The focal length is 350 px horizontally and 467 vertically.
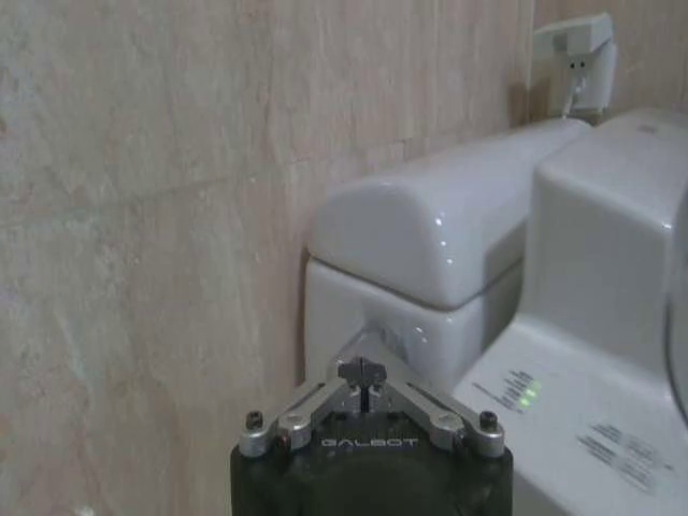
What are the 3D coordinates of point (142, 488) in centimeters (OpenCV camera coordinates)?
(-16.0, 13.0, 27.2)

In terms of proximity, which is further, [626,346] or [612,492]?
[626,346]

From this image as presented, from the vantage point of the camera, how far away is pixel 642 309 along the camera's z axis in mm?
178

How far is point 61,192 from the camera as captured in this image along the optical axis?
0.725ft

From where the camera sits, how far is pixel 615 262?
18.4 centimetres

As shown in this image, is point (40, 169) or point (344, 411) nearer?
point (344, 411)

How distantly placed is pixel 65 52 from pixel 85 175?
5.6 centimetres

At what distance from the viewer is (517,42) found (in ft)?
2.315

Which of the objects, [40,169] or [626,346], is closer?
[626,346]

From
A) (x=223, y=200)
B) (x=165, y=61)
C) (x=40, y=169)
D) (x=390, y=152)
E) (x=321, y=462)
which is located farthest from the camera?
(x=390, y=152)

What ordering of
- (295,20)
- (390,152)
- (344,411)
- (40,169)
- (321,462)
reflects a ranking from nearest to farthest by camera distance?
(321,462)
(344,411)
(40,169)
(295,20)
(390,152)

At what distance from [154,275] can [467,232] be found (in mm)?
229

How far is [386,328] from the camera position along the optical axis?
262 mm

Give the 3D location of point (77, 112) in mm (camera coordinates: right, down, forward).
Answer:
(-172, -72, 222)

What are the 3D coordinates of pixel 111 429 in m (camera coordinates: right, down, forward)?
(-0.172, 0.090, 0.254)

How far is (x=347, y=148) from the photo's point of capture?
397 mm

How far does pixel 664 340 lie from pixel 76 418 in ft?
1.156

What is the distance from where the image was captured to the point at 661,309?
173 mm

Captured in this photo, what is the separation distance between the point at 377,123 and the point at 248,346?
24.8 centimetres

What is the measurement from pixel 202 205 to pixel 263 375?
0.441 feet

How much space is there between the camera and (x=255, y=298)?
0.329 m

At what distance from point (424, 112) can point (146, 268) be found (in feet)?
1.262

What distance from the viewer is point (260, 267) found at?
12.98 inches
